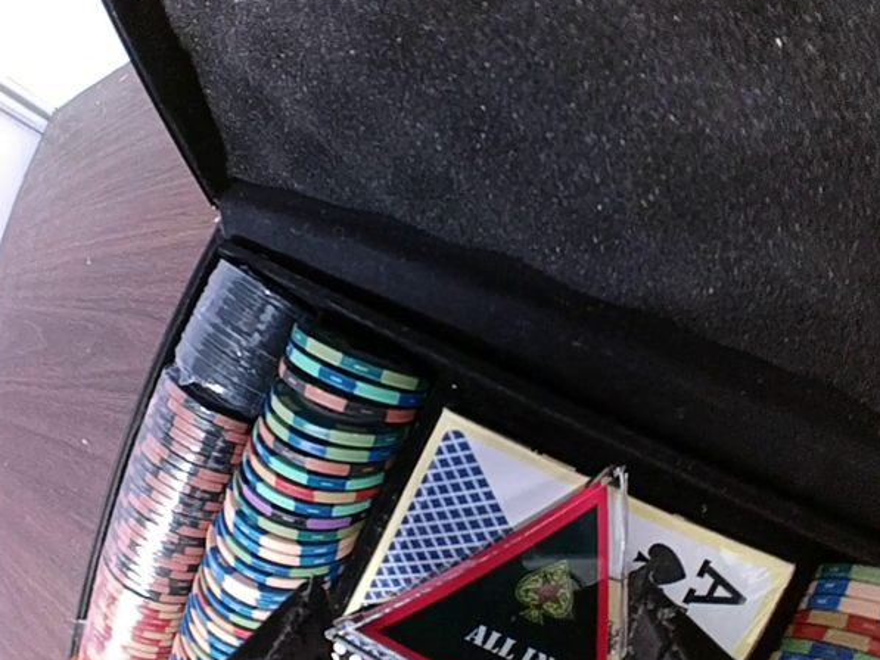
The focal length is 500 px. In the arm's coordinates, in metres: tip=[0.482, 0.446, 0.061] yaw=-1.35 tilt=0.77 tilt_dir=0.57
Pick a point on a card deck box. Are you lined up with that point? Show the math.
Card deck box: at (457, 508)
Going straight down, the gripper lands at: (487, 599)
Offset right in the picture: about -0.008 m
Offset up in the picture: about 0.021 m
Picture right, in the arm's axes = (cos(yaw), sin(yaw)) = (cos(-1.35), sin(-1.35)) = (0.219, -0.976)
Picture up, in the arm's axes = (-sin(yaw), cos(yaw)) = (0.976, 0.219)
Move = offset right * picture right + offset up * picture up = -0.008 * (0.219, -0.976) + 0.021 * (0.976, 0.219) = (0.019, 0.012) m
Goal = tip + move = (0.482, 0.446) + (0.019, 0.012) = (0.501, 0.458) m
Distance to move = sqrt(0.019^2 + 0.012^2) = 0.022 m
Lined up (within 0.02 m)? 0.022 >= 0.02, so no
